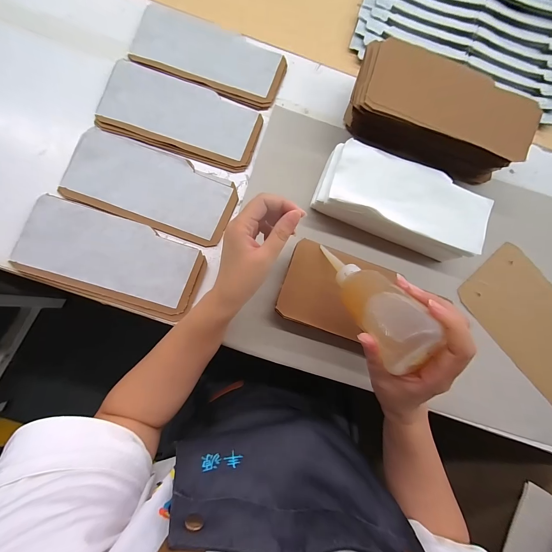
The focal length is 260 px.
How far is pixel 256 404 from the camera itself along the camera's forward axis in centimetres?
40.7

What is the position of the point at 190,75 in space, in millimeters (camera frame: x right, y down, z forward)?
(-129, -302, 397)

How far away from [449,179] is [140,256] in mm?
427

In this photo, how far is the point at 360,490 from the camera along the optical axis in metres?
0.287

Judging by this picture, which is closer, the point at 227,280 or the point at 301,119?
the point at 227,280

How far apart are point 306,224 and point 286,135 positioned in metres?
0.140

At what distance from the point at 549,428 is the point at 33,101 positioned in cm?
86.5

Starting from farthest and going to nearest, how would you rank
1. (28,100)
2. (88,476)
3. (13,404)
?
(13,404)
(28,100)
(88,476)

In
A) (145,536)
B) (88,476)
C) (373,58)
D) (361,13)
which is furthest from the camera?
(361,13)

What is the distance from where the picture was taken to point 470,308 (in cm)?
38.3

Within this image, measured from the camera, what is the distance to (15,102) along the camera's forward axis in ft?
1.233

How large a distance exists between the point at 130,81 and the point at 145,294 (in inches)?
12.17

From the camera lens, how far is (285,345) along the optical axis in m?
0.353

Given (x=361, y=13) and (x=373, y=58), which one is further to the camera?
(x=361, y=13)

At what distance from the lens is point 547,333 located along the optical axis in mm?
398

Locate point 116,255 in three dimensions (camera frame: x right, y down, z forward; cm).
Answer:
(-21.3, -2.7, 35.3)

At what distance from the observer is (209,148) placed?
384mm

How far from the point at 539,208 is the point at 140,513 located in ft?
2.105

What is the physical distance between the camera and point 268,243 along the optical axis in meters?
0.269

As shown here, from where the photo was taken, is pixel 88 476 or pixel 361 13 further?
pixel 361 13

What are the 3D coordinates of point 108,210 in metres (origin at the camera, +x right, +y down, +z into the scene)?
(-0.226, -0.089, 0.356)

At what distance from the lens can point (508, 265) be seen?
397 millimetres

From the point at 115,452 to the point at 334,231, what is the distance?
0.367 m
